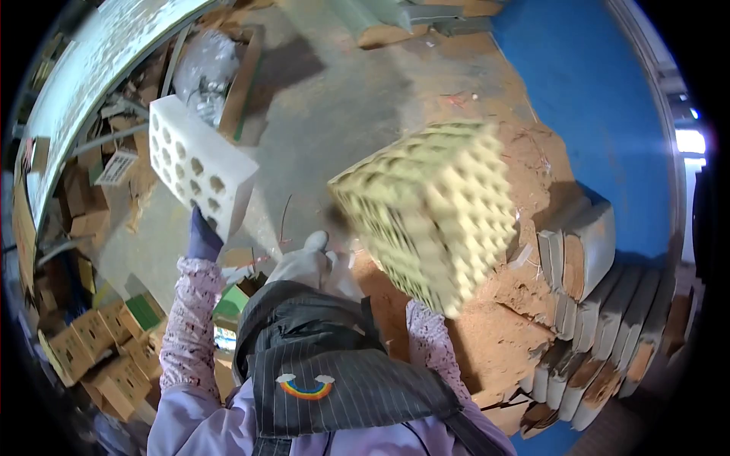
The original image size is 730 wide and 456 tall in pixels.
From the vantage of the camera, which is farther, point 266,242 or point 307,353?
point 266,242

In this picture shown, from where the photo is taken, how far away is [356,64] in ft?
3.946

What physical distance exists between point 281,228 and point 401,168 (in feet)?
3.431

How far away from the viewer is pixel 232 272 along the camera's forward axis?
1.153 m

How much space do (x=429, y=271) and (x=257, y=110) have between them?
4.262 ft

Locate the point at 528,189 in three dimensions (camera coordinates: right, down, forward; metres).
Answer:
(1.327, -0.266, 1.409)

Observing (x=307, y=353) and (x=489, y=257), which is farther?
(x=489, y=257)

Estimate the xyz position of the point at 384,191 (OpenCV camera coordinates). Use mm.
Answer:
(41, -46, 321)

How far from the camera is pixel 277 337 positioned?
1.222 feet

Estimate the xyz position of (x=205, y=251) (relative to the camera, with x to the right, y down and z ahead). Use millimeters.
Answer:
(-268, 48, 357)

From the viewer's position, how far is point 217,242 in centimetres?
39.9

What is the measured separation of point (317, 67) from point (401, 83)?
534 mm

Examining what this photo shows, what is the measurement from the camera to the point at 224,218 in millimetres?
359

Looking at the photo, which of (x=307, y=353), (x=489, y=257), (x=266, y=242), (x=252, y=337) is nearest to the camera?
(x=307, y=353)

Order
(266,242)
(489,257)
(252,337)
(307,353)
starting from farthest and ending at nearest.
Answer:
(266,242) > (489,257) > (252,337) > (307,353)

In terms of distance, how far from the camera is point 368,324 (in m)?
0.475

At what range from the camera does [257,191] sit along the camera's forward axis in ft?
4.008

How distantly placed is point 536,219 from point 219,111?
7.117 ft

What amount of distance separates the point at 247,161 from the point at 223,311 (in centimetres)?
80.6

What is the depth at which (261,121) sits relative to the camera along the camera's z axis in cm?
118.5

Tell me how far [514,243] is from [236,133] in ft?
6.750

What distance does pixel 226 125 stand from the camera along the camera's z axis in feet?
3.118
